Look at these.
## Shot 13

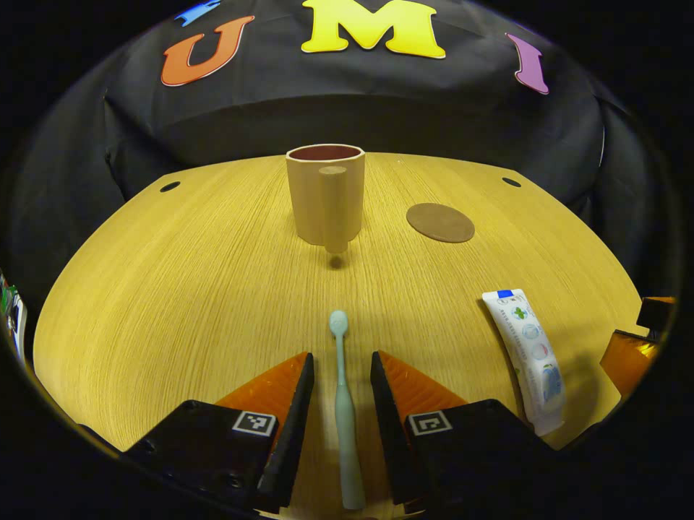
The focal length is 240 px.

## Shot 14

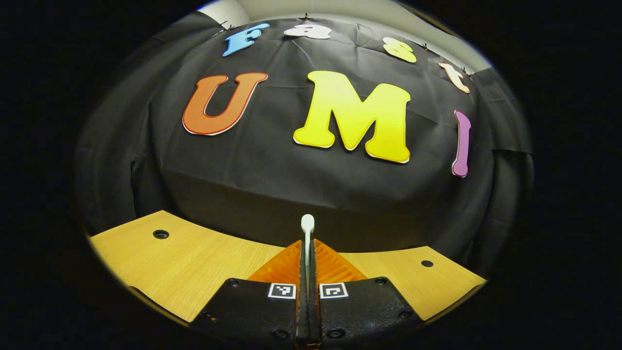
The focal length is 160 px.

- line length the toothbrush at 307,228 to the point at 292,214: 23.3 cm
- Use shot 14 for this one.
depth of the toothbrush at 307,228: 14.4 cm
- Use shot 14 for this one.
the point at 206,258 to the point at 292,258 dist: 28.9 cm
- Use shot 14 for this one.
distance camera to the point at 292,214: 36.8 cm
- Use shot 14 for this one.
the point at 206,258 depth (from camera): 23.8 cm
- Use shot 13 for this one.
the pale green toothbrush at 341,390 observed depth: 11.5 cm
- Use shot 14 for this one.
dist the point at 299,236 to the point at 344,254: 14.6 cm
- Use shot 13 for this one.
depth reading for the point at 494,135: 42.8 cm
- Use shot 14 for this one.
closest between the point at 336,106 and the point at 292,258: the point at 292,258
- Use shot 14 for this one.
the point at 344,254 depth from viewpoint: 38.2 cm
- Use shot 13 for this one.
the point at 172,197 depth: 32.5 cm
